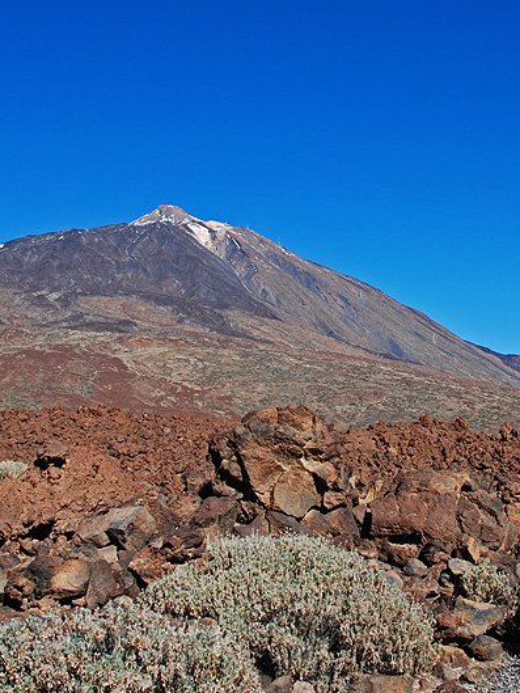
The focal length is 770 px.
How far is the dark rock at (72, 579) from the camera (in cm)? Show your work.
Endpoints: (50, 579), (89, 579)
True size ≈ 26.1 cm
Apparent size = 89 - 50 = 39 px
Distance = focal length * true size / apparent size = 770 * 26.1 / 39 = 515.3 cm
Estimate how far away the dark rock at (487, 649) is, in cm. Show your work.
Endpoints: (466, 649), (504, 649)
True size ≈ 23.0 cm
Apparent size = 504 - 466 = 38 px
Distance = focal length * true size / apparent size = 770 * 23.0 / 38 = 466.1 cm
